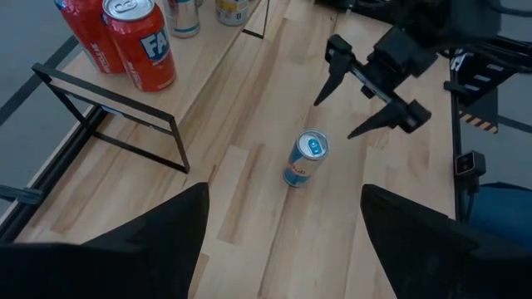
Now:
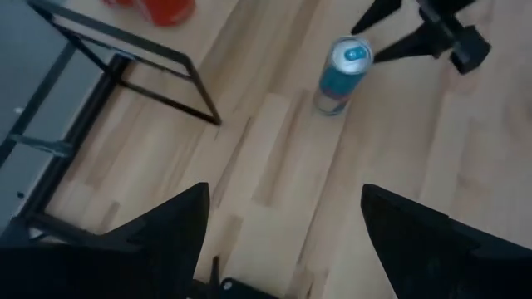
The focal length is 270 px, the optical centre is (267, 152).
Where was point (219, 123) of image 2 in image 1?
[187, 170]
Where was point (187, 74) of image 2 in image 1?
[170, 130]
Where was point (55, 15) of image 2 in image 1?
[53, 78]
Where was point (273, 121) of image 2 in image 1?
[234, 169]
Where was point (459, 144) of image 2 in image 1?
[381, 185]
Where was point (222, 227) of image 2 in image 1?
hidden
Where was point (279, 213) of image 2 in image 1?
[241, 249]
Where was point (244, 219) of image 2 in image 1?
[210, 256]
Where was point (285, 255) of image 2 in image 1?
[247, 286]
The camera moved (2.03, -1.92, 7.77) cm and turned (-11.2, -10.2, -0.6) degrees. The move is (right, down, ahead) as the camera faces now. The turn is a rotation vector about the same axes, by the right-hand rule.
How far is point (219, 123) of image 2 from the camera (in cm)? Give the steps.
Match in image 1: (187, 170)
Lens distortion: small
Without the rotation = (187, 170) rotated by (11.2, 10.2, 0.6) degrees = (237, 117)
Parallax in x = 237 - 219 = 18 px
Pixels from centre = 237 - 267 = -30 px
Depth = (focal length * move right - pixels from centre * move ahead) / parallax = (270 * 2.03 - (-30) * 7.77) / 18 = (548.1 - (-233.1)) / 18 = 781.2 / 18 = 43.4 cm
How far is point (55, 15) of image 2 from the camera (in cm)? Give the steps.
Match in image 1: (53, 78)
Lens distortion: small
Without the rotation = (53, 78) rotated by (11.2, 10.2, 0.6) degrees = (112, 28)
Parallax in x = 112 - 55 = 57 px
Pixels from centre = 112 - 267 = -155 px
Depth = (focal length * move right - pixels from centre * move ahead) / parallax = (270 * 2.03 - (-155) * 7.77) / 57 = (548.1 - (-1204.35)) / 57 = 1752.45 / 57 = 30.7 cm
